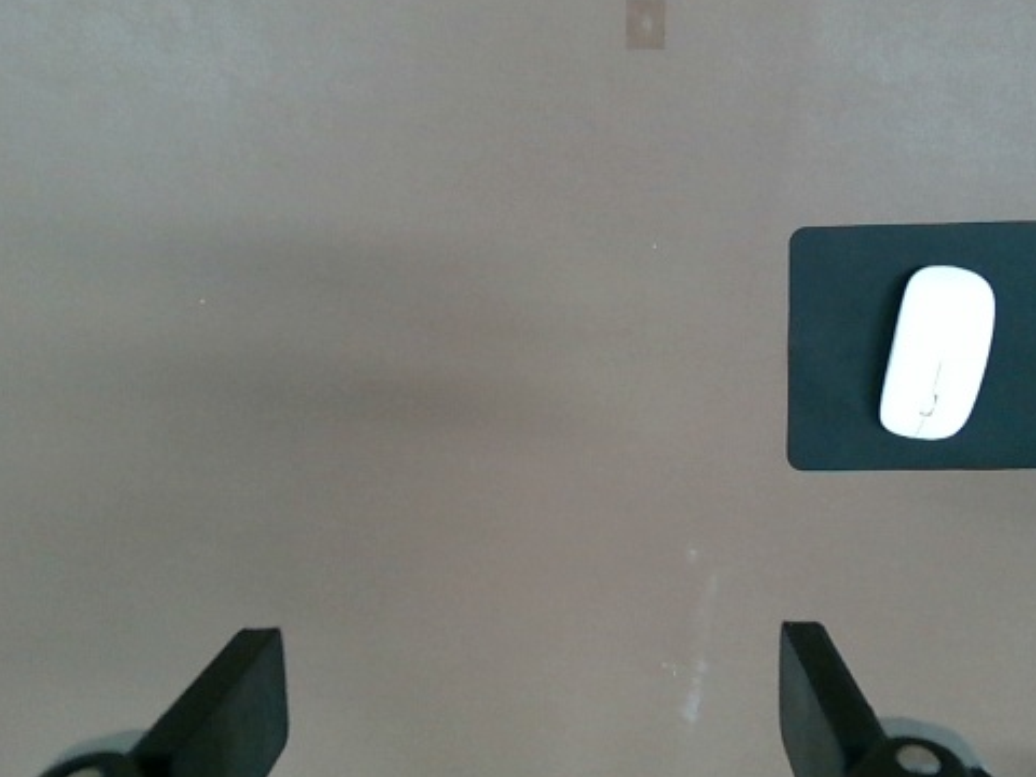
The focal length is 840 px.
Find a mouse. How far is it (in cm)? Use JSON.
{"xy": [935, 352], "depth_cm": 51.4}
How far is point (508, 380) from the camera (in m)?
0.56
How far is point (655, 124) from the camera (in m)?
0.52
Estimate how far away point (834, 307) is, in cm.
53.6
